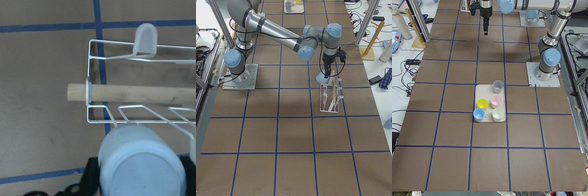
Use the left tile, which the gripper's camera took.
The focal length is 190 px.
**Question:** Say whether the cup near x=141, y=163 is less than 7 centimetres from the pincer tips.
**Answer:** Yes

